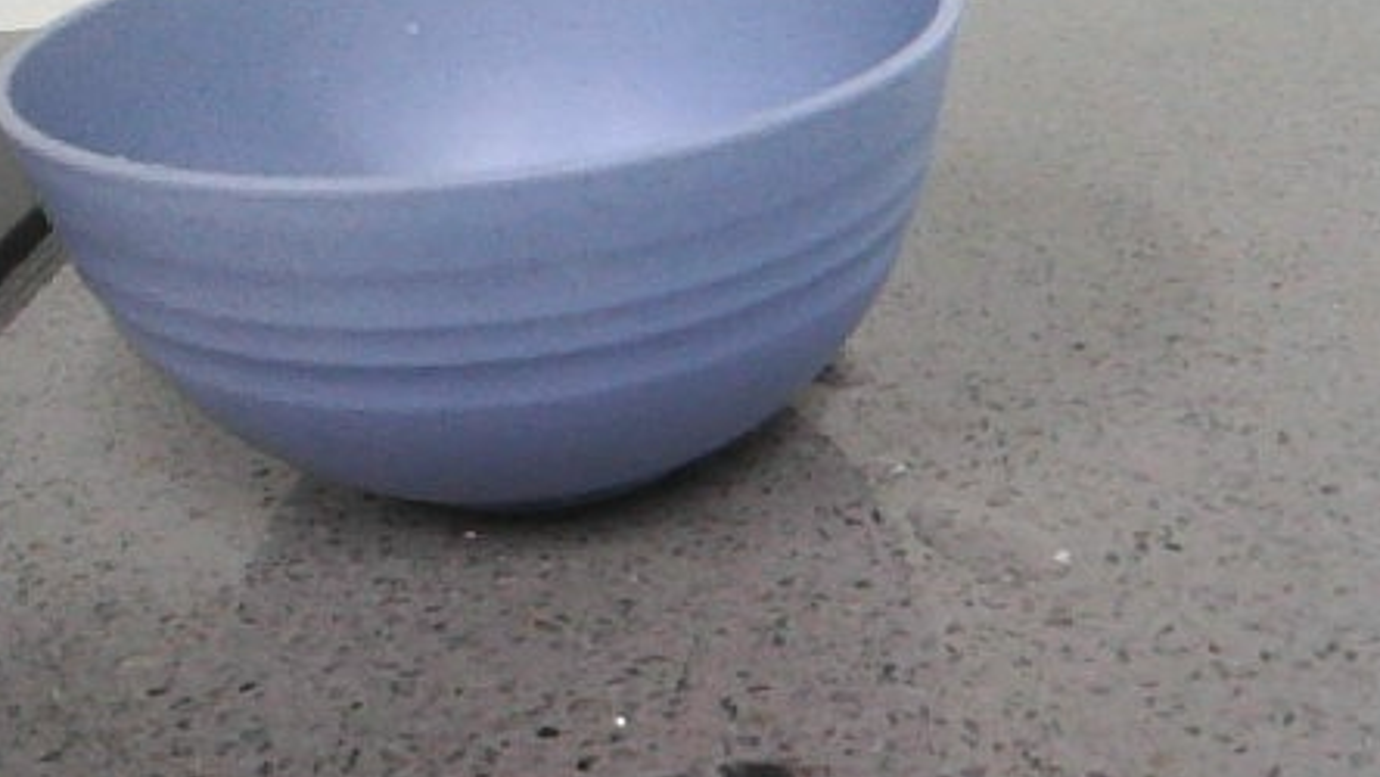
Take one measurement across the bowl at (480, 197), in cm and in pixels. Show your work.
True span ≈ 12.2 cm
Edges: (68, 250), (925, 172)
Span in the image = √((925 − 68)² + (250 − 172)²) = 861 px
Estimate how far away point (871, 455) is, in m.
0.26
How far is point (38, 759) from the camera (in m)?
0.21
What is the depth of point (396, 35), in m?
0.31
